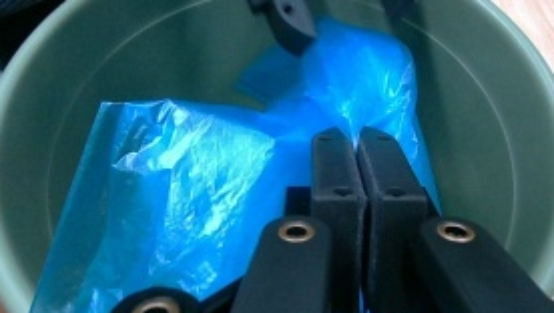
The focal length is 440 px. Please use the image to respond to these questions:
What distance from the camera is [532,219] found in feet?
0.480

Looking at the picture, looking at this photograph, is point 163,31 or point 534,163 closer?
point 534,163

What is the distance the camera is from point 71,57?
0.644 feet

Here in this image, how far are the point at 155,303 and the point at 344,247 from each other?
34 mm

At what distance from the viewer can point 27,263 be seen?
0.137 m

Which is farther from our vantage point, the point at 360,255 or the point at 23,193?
the point at 23,193

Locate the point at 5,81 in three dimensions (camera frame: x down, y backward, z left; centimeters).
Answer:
(-2.8, -16.9, 10.2)

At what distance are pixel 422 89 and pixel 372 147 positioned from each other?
0.151 m

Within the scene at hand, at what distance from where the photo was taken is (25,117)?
6.79 inches

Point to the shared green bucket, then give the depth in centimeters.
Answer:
[524, 105], 17.1 centimeters

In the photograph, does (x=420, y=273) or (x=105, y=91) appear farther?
(x=105, y=91)

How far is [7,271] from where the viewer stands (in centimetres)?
13.0

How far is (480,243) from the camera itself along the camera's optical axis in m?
0.066

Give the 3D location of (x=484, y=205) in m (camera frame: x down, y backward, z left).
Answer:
(0.022, -0.185, -0.091)

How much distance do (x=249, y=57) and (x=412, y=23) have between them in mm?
99

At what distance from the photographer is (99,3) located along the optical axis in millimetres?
202

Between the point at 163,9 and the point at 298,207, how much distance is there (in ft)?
0.578

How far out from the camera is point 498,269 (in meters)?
0.060
